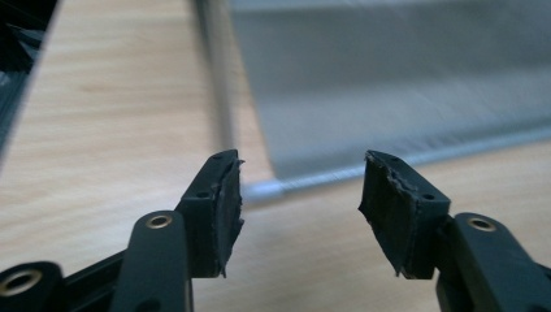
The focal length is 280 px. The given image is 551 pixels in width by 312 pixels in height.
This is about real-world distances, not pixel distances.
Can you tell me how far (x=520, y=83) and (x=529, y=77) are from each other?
0.68 inches

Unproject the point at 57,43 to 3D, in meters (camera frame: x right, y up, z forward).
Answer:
(-0.188, 0.098, 0.242)

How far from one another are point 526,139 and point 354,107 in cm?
13.9

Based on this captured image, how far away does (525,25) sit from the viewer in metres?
0.326

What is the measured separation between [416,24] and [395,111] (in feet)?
0.480

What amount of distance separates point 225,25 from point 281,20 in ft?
0.191

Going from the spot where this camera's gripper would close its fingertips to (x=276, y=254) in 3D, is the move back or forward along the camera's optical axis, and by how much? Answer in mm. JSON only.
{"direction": "forward", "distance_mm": 43}

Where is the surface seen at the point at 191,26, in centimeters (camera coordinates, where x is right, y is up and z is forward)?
(-8.1, 12.5, 27.1)

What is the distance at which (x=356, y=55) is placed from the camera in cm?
26.7

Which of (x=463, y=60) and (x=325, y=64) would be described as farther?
(x=463, y=60)

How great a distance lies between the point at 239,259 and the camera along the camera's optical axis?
0.153 meters

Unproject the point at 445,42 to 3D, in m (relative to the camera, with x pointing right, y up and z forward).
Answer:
(0.176, 0.119, 0.292)

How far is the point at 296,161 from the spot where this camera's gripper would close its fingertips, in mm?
79

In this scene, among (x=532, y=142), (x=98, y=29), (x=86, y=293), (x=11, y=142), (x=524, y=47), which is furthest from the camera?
(x=524, y=47)

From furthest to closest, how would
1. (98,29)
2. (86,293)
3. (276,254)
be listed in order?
(98,29) → (276,254) → (86,293)

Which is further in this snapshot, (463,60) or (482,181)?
(463,60)

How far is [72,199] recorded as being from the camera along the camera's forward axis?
0.538ft

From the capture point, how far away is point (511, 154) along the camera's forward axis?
0.697ft

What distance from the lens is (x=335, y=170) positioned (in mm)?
191

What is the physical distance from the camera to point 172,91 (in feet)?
0.722

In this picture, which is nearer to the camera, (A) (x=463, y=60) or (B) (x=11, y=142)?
(B) (x=11, y=142)

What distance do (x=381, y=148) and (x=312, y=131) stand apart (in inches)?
2.02

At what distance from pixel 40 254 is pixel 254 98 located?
0.534ft

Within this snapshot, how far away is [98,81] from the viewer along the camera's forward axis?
22.0 centimetres

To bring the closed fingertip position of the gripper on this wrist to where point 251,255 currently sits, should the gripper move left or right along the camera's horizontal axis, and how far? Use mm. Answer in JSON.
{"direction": "left", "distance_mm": 23}

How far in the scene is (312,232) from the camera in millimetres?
165

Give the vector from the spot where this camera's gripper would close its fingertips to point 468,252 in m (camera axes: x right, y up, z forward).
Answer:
(0.030, -0.012, -0.056)
